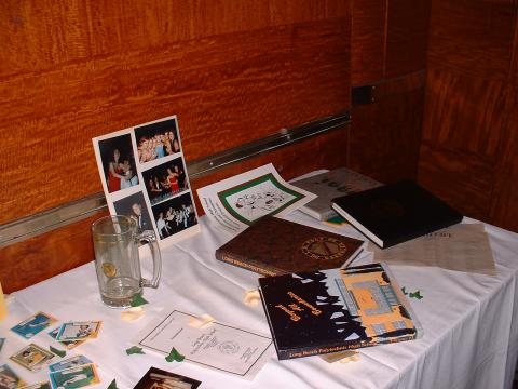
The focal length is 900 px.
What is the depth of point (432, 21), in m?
2.489
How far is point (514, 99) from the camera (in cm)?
241.3
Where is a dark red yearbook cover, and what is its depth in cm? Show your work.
Location: (287, 247)
Opposite edges: (216, 250), (360, 249)
Size in the image = √((360 - 216)² + (250 - 249)²) = 144 px
Actual size ≈ 28.8 cm
Distance = focal length × actual size / size in the image = 900 × 28.8 / 144 = 180.0 cm
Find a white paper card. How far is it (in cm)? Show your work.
Location: (209, 345)
Opposite edges: (144, 331), (270, 357)
Size in the image = √((270 - 144)² + (357 - 331)²) = 129 px
Actual size ≈ 22.3 cm
Distance = focal length × actual size / size in the image = 900 × 22.3 / 129 = 155.6 cm
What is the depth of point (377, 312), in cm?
158.9
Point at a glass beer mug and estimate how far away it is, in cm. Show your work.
Location: (122, 259)
Opposite edges: (118, 215), (126, 307)
Size in the image = √((126 - 118)² + (307 - 215)²) = 92 px
Actual size ≈ 17.3 cm
Distance = focal length × actual size / size in the image = 900 × 17.3 / 92 = 169.2 cm
